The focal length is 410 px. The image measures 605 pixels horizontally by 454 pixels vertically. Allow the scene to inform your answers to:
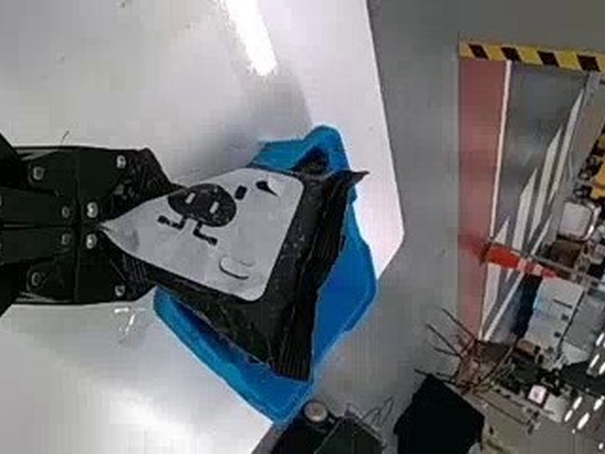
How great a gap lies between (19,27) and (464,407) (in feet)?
15.078

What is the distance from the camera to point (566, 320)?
6.730 m

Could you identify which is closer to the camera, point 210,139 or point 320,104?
point 210,139

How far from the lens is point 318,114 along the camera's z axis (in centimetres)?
48.2

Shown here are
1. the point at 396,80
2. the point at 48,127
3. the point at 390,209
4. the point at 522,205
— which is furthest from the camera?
the point at 522,205

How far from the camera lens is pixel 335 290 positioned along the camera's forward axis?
1.955ft

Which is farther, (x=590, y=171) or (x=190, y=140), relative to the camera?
(x=590, y=171)

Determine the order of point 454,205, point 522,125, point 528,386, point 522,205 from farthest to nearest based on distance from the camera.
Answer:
point 528,386, point 522,205, point 522,125, point 454,205

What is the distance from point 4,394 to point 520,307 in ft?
26.388

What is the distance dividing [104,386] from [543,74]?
4551 millimetres

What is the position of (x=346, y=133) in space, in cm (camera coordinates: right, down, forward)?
(5.8, -12.3, 53.8)

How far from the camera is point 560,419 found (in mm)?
6117

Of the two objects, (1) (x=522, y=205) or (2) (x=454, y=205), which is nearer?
(2) (x=454, y=205)

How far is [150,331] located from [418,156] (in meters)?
2.347

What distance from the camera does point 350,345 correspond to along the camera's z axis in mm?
2694

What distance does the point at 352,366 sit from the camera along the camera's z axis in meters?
2.842

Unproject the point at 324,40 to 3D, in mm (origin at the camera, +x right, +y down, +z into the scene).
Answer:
(24, -205, 447)

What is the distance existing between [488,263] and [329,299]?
188.65 inches

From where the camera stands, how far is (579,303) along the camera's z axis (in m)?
6.867

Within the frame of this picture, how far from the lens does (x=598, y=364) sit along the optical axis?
262.80 inches

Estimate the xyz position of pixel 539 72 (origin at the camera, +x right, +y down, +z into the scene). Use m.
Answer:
(2.191, -1.427, 3.761)

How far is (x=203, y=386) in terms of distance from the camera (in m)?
0.495

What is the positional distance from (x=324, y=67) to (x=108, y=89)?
24.8cm
